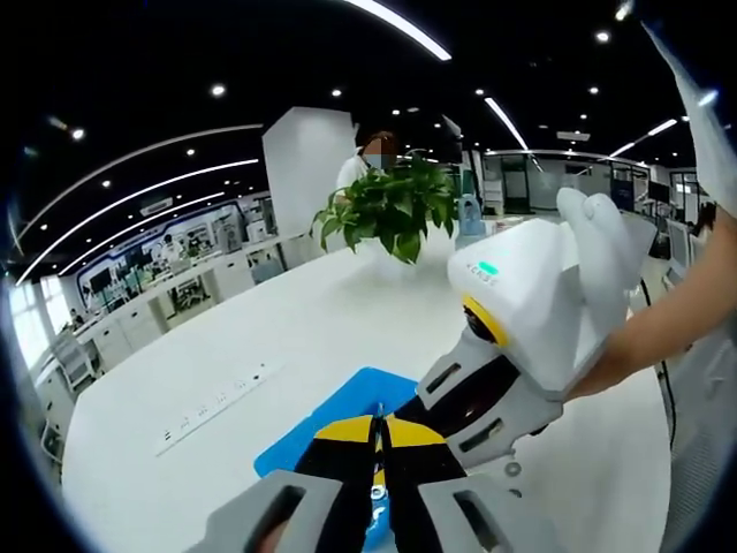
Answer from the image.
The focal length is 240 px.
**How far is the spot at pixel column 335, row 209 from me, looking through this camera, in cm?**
It's about 58.1cm away.

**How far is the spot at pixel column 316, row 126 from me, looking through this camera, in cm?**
It's about 244.1cm away.

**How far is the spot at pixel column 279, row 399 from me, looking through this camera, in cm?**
It's about 30.4cm away.

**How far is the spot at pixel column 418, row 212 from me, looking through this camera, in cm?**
It's about 53.8cm away.

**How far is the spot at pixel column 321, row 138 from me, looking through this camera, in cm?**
It's about 255.7cm away.

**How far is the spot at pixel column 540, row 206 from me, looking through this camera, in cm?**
It's about 426.7cm away.

